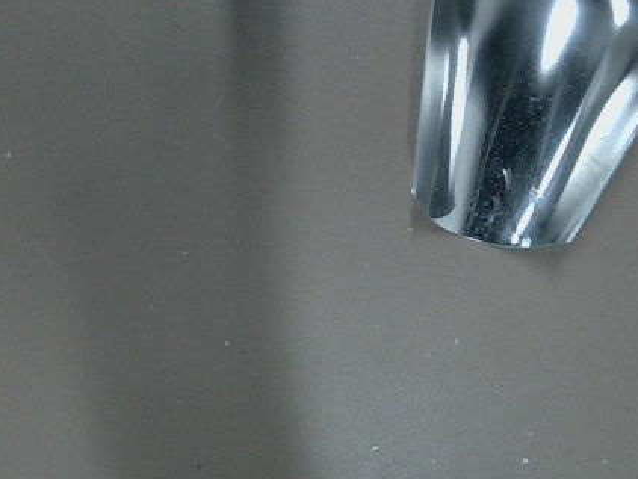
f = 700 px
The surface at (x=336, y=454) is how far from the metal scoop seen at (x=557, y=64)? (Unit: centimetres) 19.4 cm
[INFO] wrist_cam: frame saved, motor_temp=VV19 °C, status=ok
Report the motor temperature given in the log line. VV19 °C
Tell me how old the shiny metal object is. I can't tell the metal object's age from a photo.
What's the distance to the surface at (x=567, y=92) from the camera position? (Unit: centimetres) 27.1 cm
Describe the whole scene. A shiny, curved metal object extends into view at the upper right, above a plain grey-brown surface. The surface has scattered small pale specks and a broad, soft shadow running down it. The rest of the surface is empty.
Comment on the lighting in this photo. The lighting is rather dim, with bright reflections on the metal and a soft shadow across the surface.
